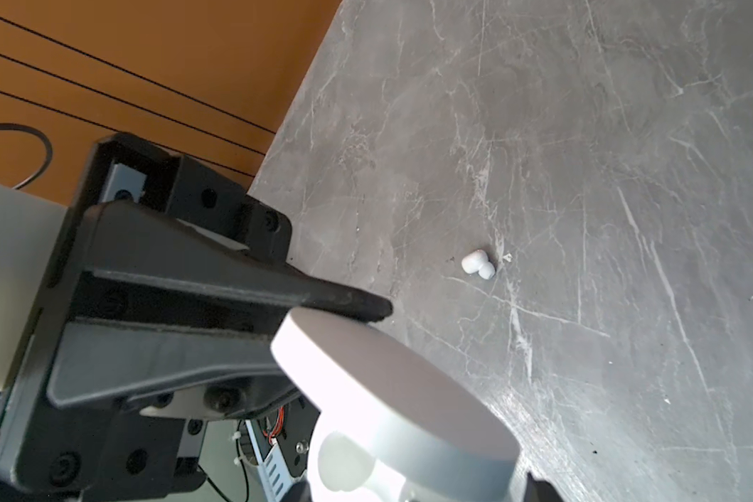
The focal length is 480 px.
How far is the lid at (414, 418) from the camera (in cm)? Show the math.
Actual size ≈ 5.2 cm
Edge pixels: (283, 322), (509, 488)
Apparent size = sqrt((509 - 283)^2 + (488 - 322)^2) = 280 px
Distance = focal length * actual size / apparent size = 480 * 5.2 / 280 = 8.9 cm
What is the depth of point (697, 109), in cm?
29.2
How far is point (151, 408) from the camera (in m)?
0.135
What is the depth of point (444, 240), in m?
0.409
